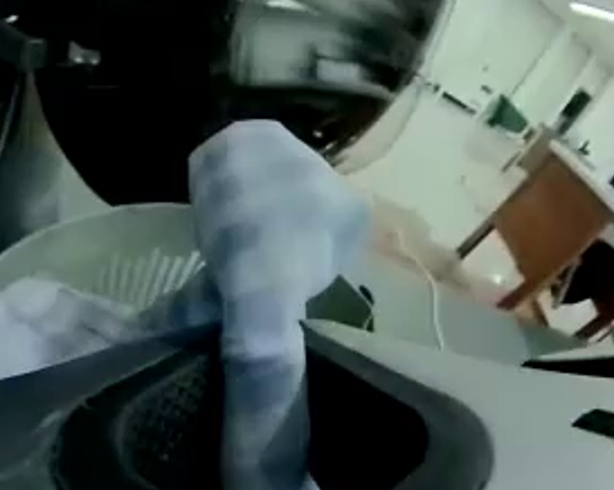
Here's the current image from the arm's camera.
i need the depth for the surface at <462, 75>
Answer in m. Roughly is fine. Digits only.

5.25

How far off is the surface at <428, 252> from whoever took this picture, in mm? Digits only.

1297

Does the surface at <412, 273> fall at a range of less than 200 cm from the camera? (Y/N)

Y.

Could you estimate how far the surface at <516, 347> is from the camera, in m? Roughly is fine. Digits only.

0.98

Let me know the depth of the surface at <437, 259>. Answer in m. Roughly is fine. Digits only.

1.29

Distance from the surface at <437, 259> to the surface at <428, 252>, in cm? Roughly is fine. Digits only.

4

